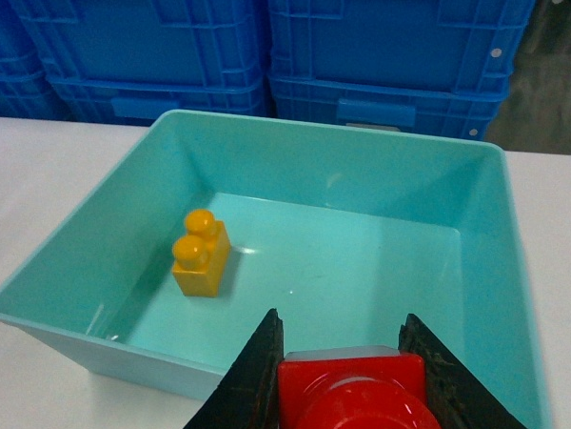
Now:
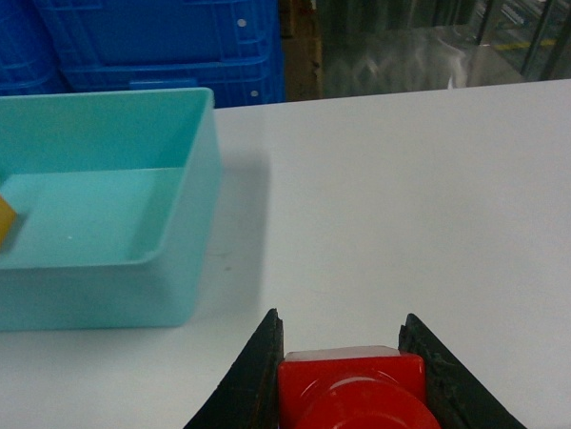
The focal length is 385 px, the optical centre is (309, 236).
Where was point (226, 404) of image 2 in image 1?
on the gripper
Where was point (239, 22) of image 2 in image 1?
[493, 52]
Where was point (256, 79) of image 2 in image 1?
[484, 118]
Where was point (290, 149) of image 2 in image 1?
[542, 220]
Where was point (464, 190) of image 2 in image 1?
out of view
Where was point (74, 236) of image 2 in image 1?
[295, 292]
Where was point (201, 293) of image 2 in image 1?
hidden
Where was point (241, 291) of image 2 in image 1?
out of view
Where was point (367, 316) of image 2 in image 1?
out of view
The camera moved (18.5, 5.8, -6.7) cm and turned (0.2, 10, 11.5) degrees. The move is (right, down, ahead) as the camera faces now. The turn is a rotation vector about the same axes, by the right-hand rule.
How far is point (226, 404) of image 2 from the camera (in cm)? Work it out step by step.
Same point in image 1: it moves with the camera, so can't triangulate
Estimated depth ≈ 6.9 cm
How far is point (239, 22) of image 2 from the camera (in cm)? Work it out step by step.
Same point in image 1: (493, 52)
Lens distortion: small
Without the rotation = (493, 52) rotated by (-0.2, -10, -11.5) degrees = (379, 39)
Disparity in x = 379 - 239 = 140 px
Pixels from centre = 379 - 309 = 70 px
Depth = (focal length × move right - pixels from centre × move ahead) / disparity = (385 × 18.5 - 70 × (-6.7)) / 140 = (7122.5 - (-469)) / 140 = 7591.5 / 140 = 54.2 cm
